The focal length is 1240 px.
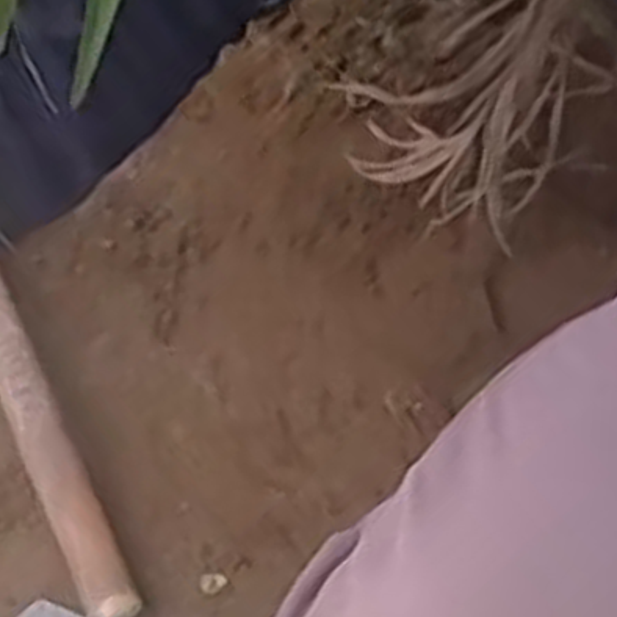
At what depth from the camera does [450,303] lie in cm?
75.1

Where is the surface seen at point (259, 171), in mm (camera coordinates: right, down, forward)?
(-33, -91, 846)

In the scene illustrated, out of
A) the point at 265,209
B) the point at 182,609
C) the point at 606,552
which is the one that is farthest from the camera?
the point at 265,209

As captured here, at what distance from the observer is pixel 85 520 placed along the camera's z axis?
731mm

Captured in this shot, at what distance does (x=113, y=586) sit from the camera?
2.354ft

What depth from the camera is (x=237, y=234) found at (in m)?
0.844

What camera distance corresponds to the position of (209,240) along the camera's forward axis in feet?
2.790

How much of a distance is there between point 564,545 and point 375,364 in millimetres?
435

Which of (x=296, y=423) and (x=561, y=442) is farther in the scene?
(x=296, y=423)

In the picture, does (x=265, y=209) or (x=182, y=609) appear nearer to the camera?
(x=182, y=609)

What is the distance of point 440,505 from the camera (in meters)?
0.344

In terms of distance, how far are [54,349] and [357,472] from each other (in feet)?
0.772

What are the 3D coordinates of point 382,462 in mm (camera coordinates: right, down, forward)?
(44, 92, 732)

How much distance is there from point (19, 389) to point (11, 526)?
0.098 metres

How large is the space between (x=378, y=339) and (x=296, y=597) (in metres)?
0.397

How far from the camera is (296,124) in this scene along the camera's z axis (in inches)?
33.00

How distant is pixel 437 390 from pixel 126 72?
37.5cm

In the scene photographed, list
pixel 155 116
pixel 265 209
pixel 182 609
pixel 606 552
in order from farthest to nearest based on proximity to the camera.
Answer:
1. pixel 265 209
2. pixel 182 609
3. pixel 155 116
4. pixel 606 552

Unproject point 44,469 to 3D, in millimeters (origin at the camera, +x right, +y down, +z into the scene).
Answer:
(-156, 96, 741)

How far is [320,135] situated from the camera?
81.9cm

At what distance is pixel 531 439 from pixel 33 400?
46.1cm

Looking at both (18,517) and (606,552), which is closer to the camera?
(606,552)

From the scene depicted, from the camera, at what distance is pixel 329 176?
31.63 inches
